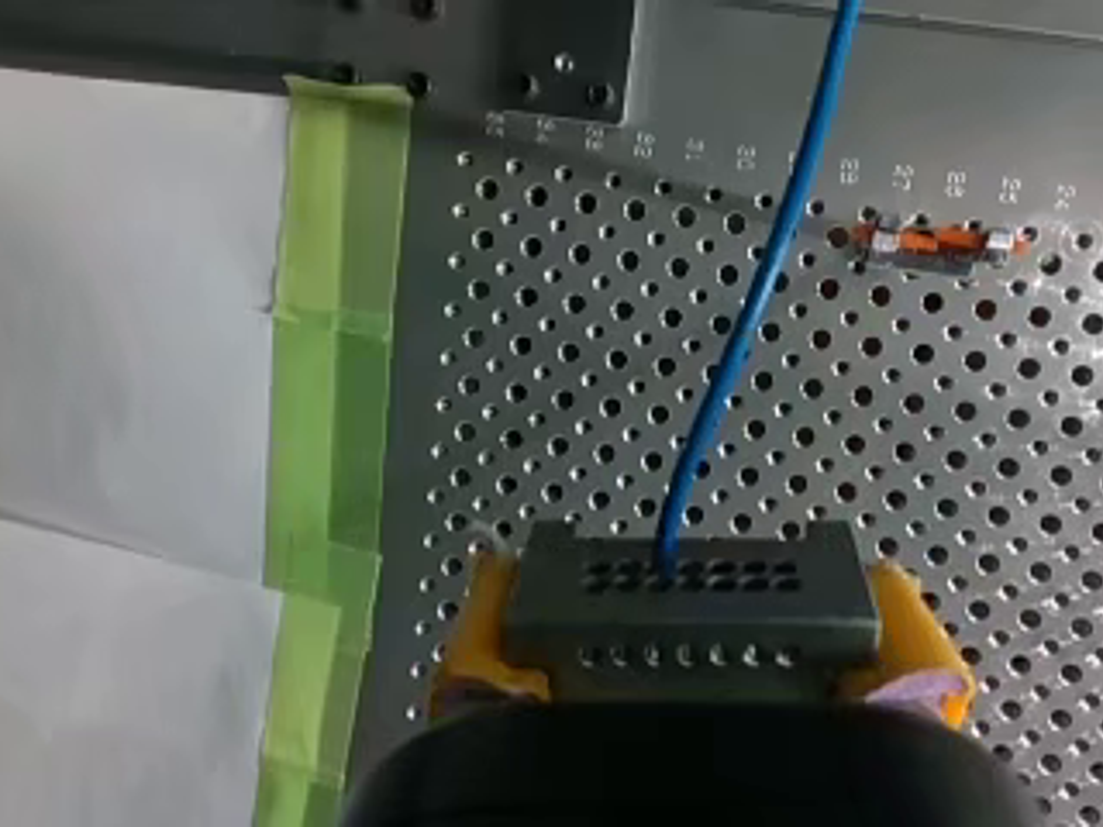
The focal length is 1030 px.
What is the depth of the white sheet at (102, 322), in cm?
44.7
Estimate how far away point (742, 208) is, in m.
0.405
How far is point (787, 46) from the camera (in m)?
0.392
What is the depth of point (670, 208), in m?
0.408
